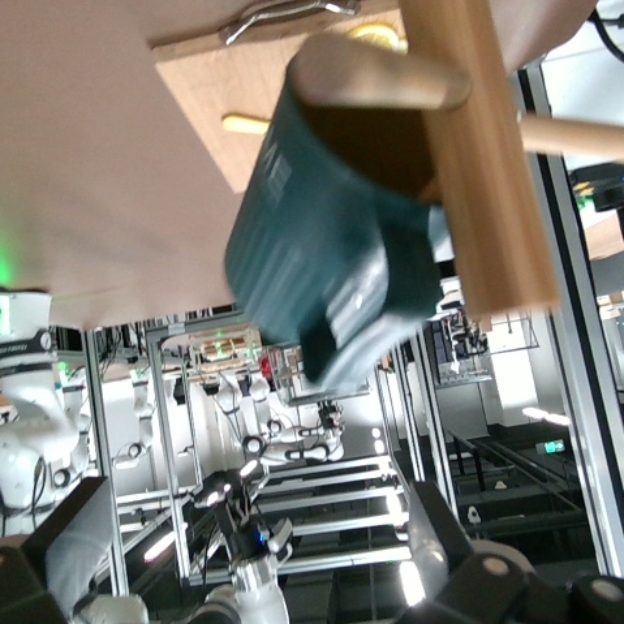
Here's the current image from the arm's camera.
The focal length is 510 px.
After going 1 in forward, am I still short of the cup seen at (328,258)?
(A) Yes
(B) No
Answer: B
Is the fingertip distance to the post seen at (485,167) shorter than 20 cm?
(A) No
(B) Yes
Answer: B
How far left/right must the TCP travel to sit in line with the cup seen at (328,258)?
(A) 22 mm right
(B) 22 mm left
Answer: A
